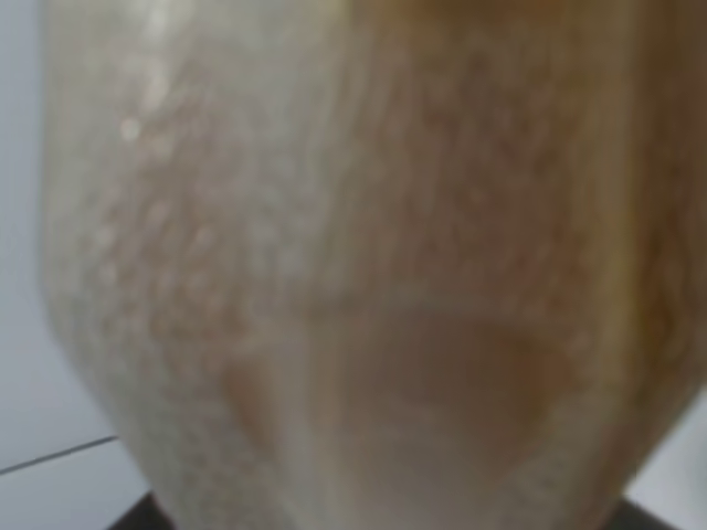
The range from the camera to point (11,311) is 0.46 m.
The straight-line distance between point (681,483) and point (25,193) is 0.42 m.
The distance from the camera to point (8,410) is 0.48 m.
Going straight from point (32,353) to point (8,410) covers 0.05 m.
